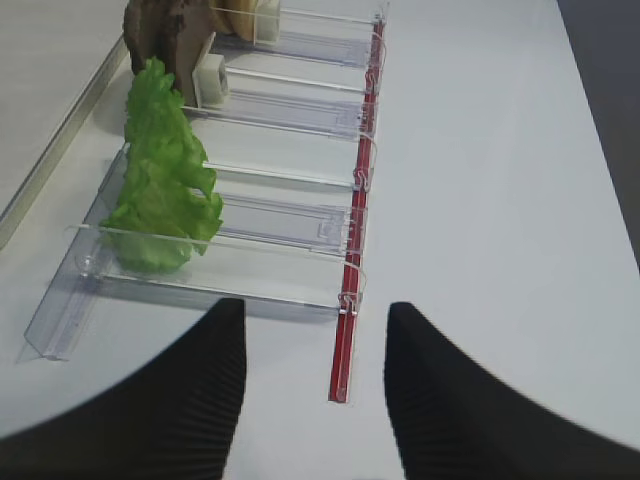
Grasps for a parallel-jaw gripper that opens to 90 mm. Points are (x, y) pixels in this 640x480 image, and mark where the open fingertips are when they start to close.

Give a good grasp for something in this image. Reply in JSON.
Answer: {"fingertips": [[106, 151], [216, 115]]}

